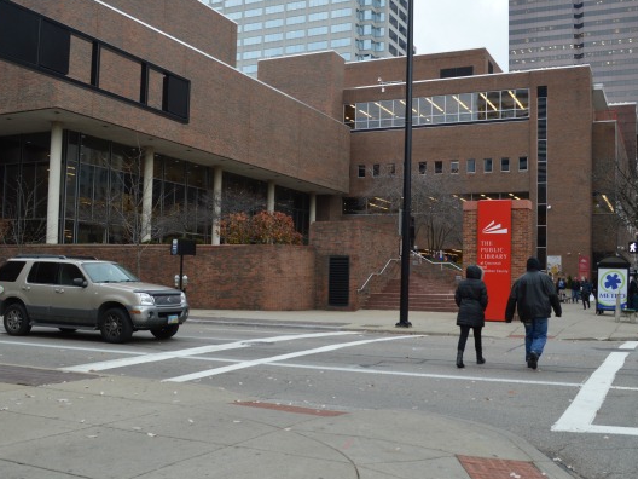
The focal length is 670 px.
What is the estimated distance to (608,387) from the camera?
31.3ft

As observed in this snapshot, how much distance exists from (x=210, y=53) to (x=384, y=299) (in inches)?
1123

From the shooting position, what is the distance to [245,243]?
2854cm

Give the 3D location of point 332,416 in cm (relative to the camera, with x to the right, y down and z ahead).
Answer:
(15, 191, 716)

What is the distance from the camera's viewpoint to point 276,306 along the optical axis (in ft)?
85.7

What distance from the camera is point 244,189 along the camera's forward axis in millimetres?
49687

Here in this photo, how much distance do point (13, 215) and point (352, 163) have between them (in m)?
32.5

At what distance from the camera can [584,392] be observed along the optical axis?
361 inches

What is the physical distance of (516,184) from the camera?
58410mm

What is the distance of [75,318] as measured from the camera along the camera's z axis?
14.8 meters

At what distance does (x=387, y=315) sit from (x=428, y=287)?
499 centimetres

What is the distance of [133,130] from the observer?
118 feet

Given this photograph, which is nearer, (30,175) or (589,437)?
(589,437)

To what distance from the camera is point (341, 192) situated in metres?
59.9

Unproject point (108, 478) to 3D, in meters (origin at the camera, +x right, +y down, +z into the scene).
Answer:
(-1.50, 1.70, 4.73)

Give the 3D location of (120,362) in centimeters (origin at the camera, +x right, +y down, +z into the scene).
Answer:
(-343, 212, 1148)

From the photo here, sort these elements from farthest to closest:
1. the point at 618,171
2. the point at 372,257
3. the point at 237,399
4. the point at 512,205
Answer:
the point at 618,171
the point at 372,257
the point at 512,205
the point at 237,399

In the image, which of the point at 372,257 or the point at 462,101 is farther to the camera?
the point at 462,101

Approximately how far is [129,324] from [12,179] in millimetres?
28090

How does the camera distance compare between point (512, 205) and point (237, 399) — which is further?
point (512, 205)

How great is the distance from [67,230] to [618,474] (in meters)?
34.9

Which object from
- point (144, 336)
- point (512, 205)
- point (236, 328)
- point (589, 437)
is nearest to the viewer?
point (589, 437)

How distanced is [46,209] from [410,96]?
80.3ft
